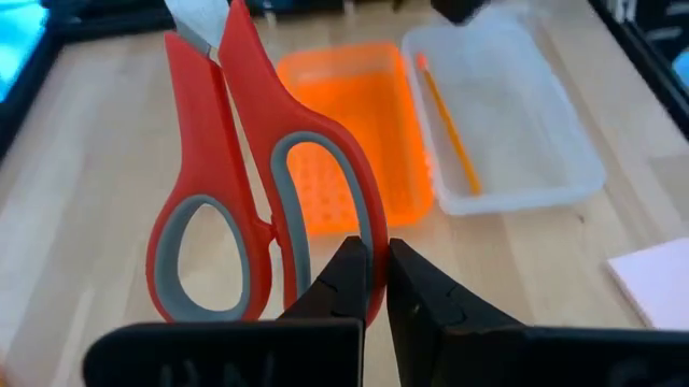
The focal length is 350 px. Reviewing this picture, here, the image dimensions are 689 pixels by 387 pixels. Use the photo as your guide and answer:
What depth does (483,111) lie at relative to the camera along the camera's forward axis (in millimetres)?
363

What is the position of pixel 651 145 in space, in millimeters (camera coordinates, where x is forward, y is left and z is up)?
(324, -286, 48)

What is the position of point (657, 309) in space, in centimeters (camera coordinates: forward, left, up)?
(25.1, -22.5, -8.2)

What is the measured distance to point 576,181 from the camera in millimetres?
313

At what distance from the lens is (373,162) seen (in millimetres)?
344

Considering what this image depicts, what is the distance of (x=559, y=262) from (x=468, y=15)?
0.213 metres

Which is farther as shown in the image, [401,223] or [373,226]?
[401,223]

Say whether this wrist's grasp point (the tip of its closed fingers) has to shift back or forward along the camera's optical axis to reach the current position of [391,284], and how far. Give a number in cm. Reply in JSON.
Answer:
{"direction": "back", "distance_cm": 2.2}

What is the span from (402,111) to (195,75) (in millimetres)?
303

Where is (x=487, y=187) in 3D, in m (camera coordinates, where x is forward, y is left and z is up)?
(0.319, -0.128, 0.009)

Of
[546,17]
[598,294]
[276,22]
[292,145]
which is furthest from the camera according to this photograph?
[276,22]

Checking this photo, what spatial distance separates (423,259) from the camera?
0.282 feet

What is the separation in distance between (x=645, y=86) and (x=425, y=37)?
240 millimetres

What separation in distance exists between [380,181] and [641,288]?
21.9cm

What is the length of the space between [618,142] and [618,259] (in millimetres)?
126

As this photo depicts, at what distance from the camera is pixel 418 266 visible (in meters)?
0.082

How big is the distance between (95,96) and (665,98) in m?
0.649

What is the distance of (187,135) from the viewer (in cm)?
9.6

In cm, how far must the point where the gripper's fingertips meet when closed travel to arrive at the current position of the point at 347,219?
20.4

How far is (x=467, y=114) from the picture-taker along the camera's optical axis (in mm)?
364

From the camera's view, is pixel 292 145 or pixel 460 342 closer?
pixel 460 342

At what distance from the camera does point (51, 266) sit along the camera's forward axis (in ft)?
1.063

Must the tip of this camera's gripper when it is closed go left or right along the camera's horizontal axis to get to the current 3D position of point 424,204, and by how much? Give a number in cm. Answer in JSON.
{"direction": "right", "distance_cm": 5.9}

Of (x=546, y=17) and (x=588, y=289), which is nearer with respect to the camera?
(x=588, y=289)

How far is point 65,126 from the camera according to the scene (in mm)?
417

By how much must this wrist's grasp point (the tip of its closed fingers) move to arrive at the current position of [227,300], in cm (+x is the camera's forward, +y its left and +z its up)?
(18.1, 11.0, -6.8)

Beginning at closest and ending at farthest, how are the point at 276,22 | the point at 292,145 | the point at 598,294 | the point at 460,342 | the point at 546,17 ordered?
the point at 460,342
the point at 292,145
the point at 598,294
the point at 546,17
the point at 276,22
